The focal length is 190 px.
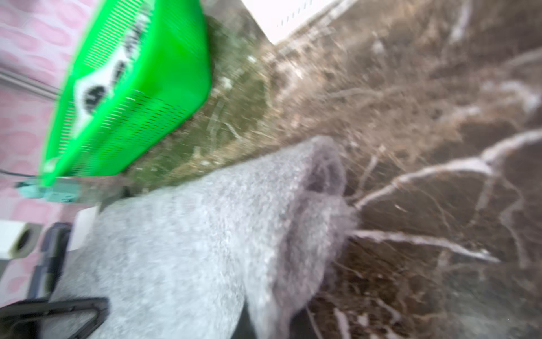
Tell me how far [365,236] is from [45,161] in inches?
19.25

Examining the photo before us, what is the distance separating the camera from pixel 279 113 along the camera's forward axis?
0.636 ft

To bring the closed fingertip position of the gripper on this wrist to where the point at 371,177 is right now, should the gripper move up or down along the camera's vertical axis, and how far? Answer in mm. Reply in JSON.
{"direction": "up", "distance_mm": 46}

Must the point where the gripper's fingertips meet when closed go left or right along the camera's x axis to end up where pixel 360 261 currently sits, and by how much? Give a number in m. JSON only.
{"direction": "right", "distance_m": 0.062}

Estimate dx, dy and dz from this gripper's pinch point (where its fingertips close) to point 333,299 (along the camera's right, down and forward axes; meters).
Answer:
(0.045, 0.035, 0.039)

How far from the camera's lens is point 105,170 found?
1.122 ft

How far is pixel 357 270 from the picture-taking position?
130 mm

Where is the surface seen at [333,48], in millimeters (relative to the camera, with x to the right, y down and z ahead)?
(59, -104, 174)

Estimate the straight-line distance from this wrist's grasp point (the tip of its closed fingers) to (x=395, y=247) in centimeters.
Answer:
8.5

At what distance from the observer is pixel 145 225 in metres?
0.21

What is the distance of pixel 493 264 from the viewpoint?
0.10 m

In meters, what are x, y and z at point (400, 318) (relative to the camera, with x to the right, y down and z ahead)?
(0.079, 0.083, 0.114)

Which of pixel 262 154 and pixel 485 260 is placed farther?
pixel 262 154

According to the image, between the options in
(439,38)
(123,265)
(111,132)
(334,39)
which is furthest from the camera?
(111,132)

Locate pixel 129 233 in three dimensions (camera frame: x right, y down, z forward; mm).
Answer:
(-152, 64, 206)

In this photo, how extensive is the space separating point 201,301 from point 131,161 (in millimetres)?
295

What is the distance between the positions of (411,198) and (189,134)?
265 mm

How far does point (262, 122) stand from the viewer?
203mm

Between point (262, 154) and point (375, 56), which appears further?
point (262, 154)

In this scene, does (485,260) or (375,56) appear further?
(375,56)

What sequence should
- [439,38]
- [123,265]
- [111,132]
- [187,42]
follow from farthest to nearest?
[111,132], [187,42], [123,265], [439,38]

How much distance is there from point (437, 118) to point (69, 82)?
606 mm

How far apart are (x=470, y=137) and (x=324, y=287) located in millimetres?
129

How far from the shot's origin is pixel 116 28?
13.52 inches

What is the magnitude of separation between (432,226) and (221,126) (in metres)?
0.22

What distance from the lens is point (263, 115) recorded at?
0.20m

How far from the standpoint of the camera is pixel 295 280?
0.315 feet
